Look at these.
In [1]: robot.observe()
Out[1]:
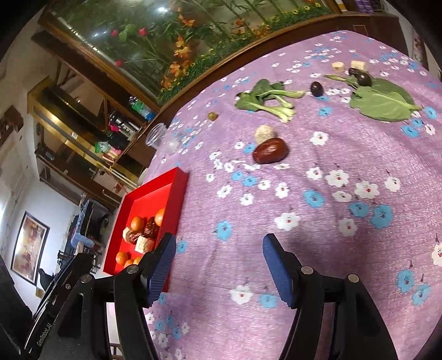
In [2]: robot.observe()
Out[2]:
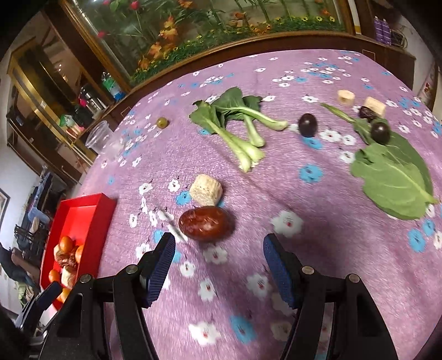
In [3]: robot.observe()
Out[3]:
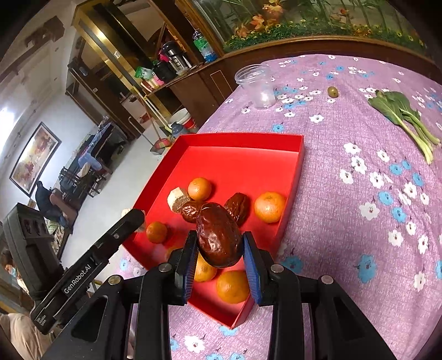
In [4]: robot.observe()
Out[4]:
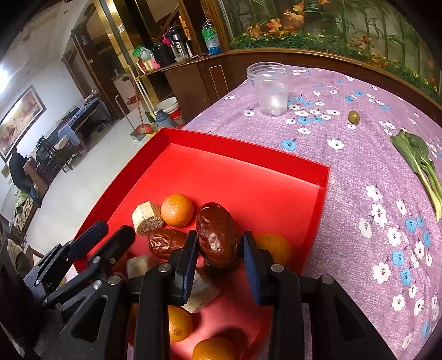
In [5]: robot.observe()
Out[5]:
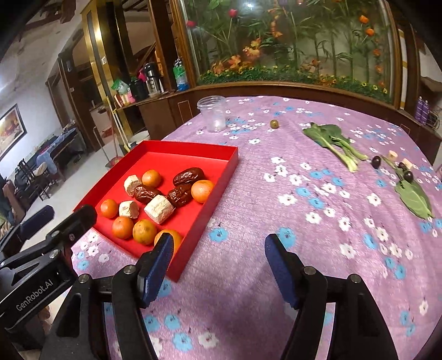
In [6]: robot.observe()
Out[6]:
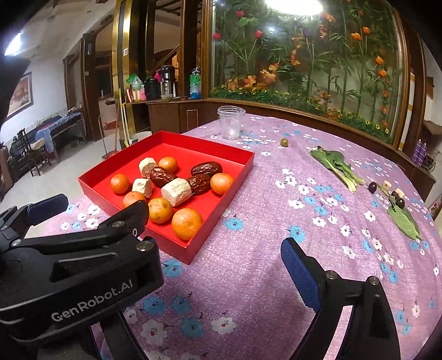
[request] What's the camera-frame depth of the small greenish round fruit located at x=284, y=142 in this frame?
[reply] 17.1 inches.
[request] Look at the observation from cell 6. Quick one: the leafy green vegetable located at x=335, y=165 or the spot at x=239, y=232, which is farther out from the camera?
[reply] The leafy green vegetable located at x=335, y=165.
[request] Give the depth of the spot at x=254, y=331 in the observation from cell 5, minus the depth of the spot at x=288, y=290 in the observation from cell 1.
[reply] 2.0 inches.
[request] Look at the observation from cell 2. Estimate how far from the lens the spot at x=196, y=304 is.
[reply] 4.8 inches.
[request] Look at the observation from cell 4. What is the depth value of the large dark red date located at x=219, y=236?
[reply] 4.1 inches.
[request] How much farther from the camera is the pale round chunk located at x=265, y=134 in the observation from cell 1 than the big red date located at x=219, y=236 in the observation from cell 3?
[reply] 4.9 inches.
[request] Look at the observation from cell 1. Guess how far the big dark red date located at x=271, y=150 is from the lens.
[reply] 8.1 inches.
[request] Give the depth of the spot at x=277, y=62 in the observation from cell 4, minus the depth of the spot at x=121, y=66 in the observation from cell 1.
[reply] -5.7 inches.
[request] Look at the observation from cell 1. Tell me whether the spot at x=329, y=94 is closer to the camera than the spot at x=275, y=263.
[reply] No.
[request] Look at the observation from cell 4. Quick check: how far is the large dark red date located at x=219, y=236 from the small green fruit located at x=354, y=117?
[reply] 11.9 inches.
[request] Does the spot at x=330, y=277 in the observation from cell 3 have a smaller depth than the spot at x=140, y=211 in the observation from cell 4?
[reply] Yes.
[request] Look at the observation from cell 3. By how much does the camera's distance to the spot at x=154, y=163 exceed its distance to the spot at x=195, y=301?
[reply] 78.8 inches.
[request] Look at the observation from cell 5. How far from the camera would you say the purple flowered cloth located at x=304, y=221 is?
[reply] 7.8 inches.
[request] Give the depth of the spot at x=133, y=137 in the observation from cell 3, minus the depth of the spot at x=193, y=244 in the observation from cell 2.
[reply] 124.8 inches.
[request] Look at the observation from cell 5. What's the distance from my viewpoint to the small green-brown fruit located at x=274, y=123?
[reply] 15.5 inches.
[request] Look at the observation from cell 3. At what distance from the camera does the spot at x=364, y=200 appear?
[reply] 5.6 inches.
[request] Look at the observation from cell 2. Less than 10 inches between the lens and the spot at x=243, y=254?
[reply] Yes.
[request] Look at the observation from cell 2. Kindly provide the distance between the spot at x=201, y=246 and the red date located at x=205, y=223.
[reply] 1.2 inches.
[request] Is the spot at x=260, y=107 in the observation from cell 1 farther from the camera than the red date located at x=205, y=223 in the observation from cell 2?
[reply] Yes.
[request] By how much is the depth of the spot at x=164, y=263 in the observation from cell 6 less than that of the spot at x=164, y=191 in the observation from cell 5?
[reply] 4.5 inches.
